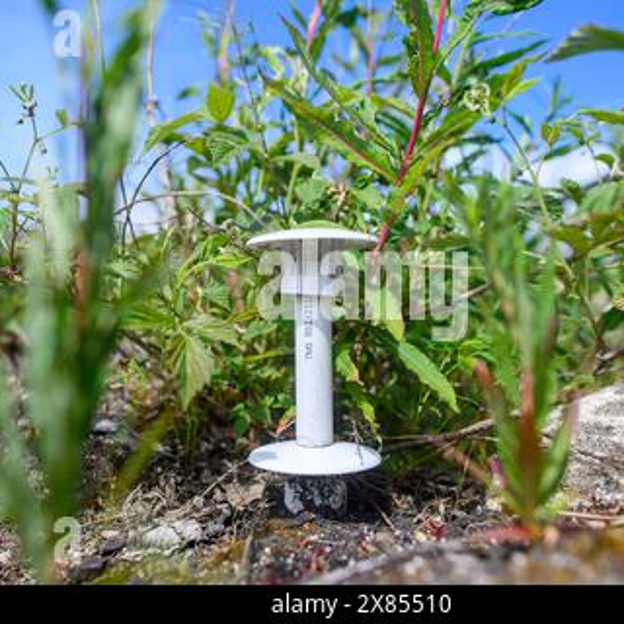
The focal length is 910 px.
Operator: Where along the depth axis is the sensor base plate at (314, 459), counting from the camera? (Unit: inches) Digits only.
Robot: 22
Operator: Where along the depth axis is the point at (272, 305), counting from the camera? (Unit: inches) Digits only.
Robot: 24
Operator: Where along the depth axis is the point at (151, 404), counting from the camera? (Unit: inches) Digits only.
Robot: 30
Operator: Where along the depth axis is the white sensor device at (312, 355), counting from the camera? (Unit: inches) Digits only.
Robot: 22
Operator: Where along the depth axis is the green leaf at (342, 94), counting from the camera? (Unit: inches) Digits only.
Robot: 24
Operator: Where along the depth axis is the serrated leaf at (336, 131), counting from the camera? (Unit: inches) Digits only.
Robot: 22
